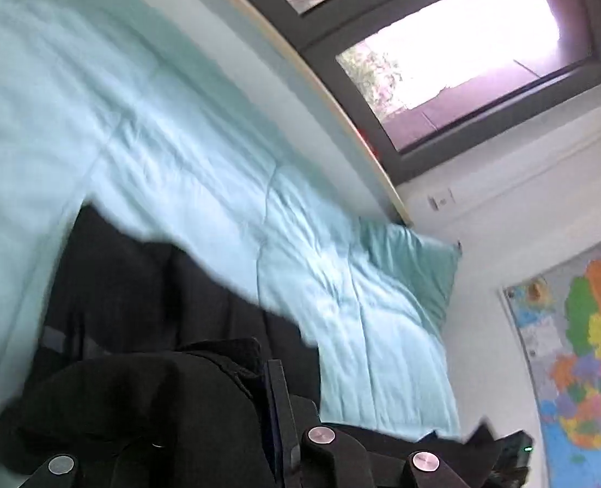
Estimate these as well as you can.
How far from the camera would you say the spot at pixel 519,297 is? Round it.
Roughly 40 inches.
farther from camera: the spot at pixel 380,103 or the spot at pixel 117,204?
I think the spot at pixel 380,103.
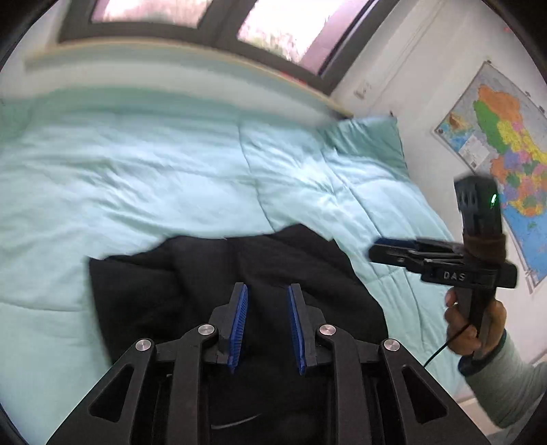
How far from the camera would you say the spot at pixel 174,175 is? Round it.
Roughly 16 inches.
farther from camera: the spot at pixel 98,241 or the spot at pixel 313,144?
I think the spot at pixel 313,144.
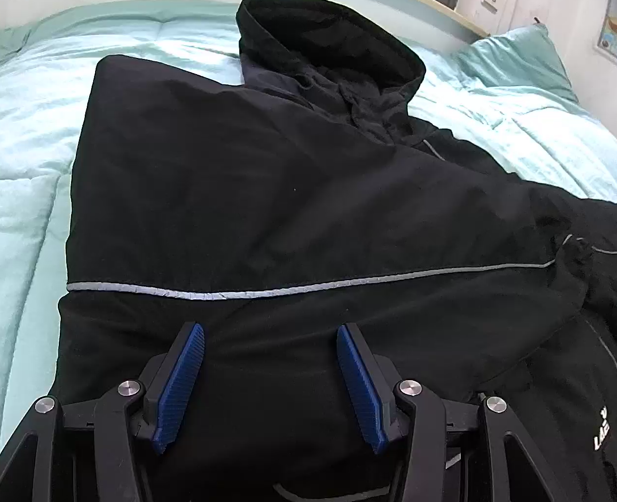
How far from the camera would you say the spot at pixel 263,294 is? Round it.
Roughly 5 inches.
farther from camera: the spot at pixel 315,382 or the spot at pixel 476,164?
I think the spot at pixel 476,164.
